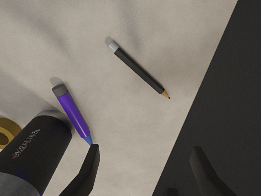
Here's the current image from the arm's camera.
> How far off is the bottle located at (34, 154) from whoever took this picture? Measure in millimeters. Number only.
174
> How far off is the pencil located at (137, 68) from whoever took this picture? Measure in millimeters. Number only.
194
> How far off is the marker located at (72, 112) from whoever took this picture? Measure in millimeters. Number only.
223
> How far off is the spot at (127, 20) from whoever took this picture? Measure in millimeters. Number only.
176
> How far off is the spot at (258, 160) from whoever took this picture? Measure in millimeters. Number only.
1234
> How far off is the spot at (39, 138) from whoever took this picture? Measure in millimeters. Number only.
191
